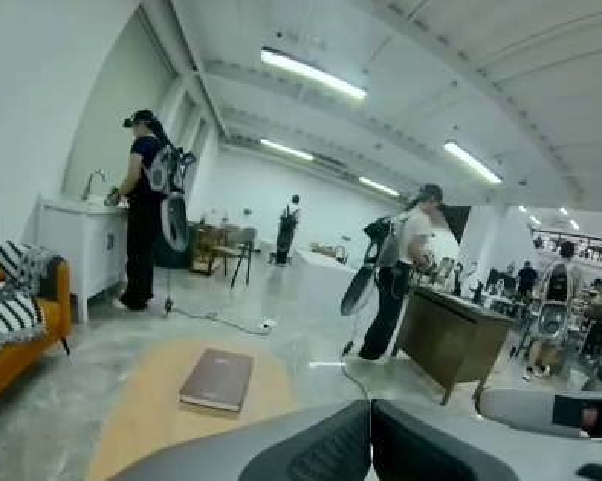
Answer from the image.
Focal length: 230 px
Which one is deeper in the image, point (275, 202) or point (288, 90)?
point (275, 202)

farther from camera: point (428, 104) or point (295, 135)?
point (295, 135)

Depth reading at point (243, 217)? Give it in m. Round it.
5.7

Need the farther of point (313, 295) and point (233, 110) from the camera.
point (233, 110)

